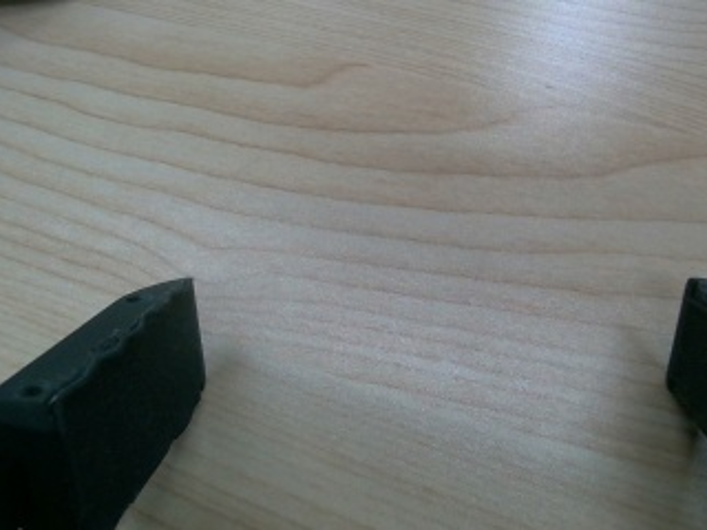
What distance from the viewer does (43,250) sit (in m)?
0.12

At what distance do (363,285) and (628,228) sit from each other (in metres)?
0.06

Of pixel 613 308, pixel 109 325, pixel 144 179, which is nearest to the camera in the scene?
pixel 109 325

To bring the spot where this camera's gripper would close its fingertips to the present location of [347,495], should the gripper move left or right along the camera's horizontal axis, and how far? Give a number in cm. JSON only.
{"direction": "left", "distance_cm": 1.9}

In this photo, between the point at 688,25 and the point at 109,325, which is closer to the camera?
the point at 109,325

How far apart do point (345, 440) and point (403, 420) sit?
1.2 centimetres

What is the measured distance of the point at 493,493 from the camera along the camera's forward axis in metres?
0.09

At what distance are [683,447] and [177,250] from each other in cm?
11.3

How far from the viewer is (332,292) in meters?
0.11

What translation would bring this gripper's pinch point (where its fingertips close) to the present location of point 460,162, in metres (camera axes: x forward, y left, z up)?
(0.008, -0.009, 0.032)

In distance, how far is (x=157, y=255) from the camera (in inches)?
4.49

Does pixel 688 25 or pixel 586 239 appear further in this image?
pixel 688 25

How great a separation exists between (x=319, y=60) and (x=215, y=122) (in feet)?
0.12

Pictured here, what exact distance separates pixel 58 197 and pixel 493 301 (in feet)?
0.35

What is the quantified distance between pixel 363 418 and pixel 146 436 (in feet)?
0.13

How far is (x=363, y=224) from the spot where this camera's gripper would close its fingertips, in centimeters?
2.3

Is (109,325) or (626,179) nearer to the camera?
(109,325)

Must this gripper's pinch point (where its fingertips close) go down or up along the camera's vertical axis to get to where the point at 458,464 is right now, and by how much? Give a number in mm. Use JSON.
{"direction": "down", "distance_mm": 31}

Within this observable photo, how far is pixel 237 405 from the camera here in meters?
0.10

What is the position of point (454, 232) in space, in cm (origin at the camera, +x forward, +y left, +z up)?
(11.0, -2.4, 0.7)

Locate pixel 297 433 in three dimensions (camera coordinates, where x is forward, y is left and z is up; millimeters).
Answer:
(94, 11, -33)

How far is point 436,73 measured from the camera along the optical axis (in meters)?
0.13

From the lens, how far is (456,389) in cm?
9.5

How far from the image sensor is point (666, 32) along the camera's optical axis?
136mm

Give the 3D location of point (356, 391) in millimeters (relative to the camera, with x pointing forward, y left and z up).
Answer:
(96, -1, -25)

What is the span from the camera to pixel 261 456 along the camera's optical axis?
0.09 metres

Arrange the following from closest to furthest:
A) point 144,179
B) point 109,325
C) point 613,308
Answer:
1. point 109,325
2. point 613,308
3. point 144,179
